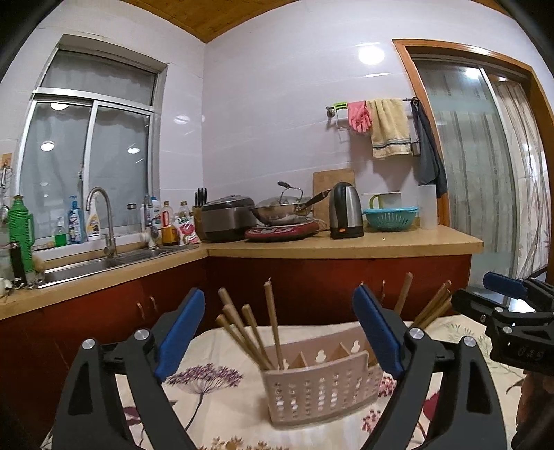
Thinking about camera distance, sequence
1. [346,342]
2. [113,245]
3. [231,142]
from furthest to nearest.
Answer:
[231,142] → [113,245] → [346,342]

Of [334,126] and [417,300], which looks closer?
[417,300]

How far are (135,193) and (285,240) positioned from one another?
1.17m

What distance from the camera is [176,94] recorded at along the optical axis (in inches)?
53.61

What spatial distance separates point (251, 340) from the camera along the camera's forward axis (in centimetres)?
19.7

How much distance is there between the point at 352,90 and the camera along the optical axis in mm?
1075

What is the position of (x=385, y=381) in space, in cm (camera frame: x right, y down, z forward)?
(20.4, 28.3, 29.3)

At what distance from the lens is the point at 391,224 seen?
876mm

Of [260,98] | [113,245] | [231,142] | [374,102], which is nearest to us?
[113,245]

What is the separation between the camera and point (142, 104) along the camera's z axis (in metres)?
1.20

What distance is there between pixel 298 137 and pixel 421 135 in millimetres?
775

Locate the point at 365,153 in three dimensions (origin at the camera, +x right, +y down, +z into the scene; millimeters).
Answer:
(514, -466, 1116)

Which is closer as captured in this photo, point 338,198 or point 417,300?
point 417,300

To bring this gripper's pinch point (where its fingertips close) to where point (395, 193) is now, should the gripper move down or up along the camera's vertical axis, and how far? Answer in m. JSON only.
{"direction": "up", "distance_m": 0.225}

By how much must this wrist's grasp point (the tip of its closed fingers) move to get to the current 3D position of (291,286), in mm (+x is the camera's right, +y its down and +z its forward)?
(51, 169, 666)

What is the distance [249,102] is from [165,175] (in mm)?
841

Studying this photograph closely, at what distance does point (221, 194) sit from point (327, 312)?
4.034ft

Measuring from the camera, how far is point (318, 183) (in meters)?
1.25

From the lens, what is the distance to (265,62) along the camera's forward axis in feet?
4.27

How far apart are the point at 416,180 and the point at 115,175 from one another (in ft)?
6.34

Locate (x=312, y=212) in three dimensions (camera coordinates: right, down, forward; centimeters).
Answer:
(20.0, -12.4, 124.9)

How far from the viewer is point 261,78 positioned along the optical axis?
1.34 m

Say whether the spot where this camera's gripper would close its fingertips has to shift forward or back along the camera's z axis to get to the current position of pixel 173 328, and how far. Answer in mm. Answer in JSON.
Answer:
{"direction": "back", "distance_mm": 50}

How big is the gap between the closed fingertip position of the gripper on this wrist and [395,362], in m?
0.08

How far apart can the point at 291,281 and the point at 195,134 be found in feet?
4.98

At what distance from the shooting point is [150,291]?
67.4 cm
